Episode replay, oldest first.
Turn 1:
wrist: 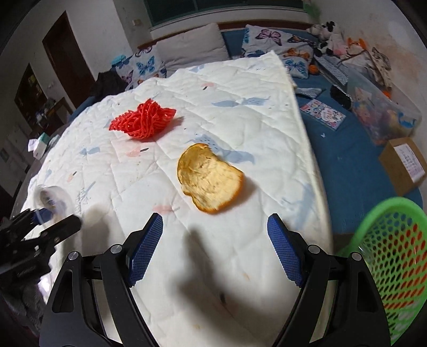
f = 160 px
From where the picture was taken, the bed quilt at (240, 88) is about 0.274 m away.
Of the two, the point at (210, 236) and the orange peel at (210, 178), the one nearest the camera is the point at (210, 236).
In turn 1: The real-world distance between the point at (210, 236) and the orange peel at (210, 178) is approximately 0.053 m.
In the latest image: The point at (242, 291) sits 0.100 m from the camera.
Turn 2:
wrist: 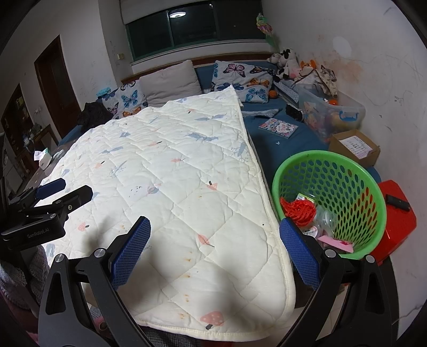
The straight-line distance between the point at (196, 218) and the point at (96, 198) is 0.238 m.
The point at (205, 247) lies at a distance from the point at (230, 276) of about 0.050 m.
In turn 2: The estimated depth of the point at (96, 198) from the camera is 0.286 m.
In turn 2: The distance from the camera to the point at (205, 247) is 0.193 m.
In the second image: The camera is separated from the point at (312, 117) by 0.825 m.
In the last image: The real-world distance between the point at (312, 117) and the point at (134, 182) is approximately 0.982 m.
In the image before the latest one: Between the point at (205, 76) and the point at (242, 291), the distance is 0.397 m.
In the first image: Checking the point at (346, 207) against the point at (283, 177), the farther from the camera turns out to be the point at (346, 207).
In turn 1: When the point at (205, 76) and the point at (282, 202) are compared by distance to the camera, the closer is the point at (282, 202).
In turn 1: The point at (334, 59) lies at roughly 0.720 m from the camera.
